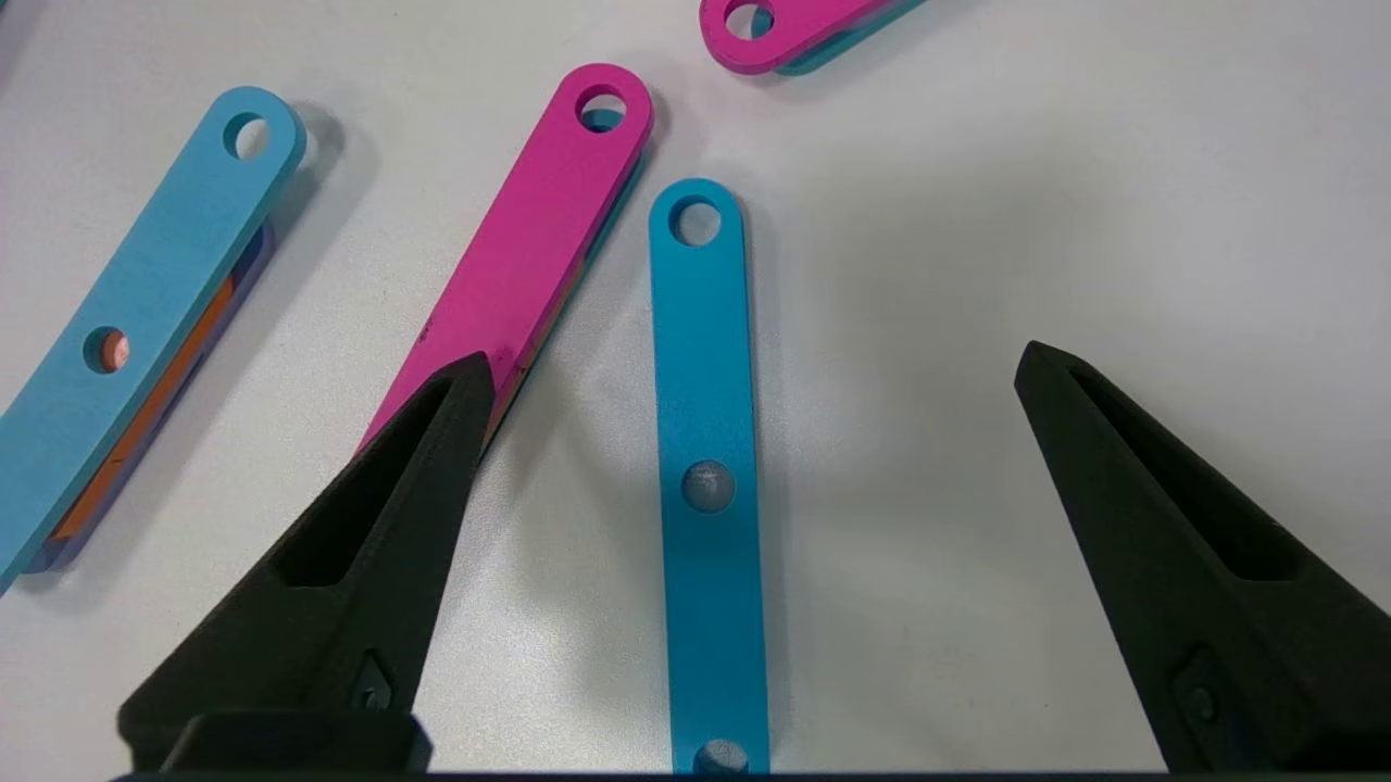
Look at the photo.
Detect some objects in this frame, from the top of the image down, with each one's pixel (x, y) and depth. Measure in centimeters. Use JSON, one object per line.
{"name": "blue flat bar", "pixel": [838, 43], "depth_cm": 14.1}
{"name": "blue flat bar", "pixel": [212, 200], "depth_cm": 13.7}
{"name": "pink flat bar", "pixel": [505, 292], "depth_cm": 13.1}
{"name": "blue flat bar", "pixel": [706, 424], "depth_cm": 13.2}
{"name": "orange flat bar", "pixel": [92, 496], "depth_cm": 14.0}

